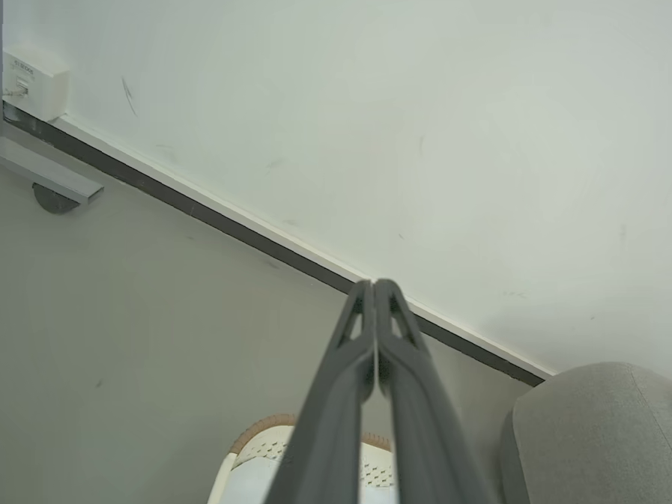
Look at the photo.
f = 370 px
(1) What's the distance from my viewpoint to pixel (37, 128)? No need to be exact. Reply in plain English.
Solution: Along the camera's viewing axis, pixel (37, 128) is 66 cm out.
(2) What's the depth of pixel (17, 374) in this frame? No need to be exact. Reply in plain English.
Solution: Along the camera's viewing axis, pixel (17, 374) is 45 cm out.
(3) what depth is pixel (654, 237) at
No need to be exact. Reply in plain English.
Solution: Along the camera's viewing axis, pixel (654, 237) is 62 cm out.
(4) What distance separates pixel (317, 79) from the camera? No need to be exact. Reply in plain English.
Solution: Pixel (317, 79) lies at roughly 58 cm from the camera.
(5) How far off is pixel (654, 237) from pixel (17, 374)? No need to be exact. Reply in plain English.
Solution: Measured point to point, pixel (17, 374) and pixel (654, 237) are 101 cm apart.
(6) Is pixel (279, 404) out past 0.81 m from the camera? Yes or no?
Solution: no
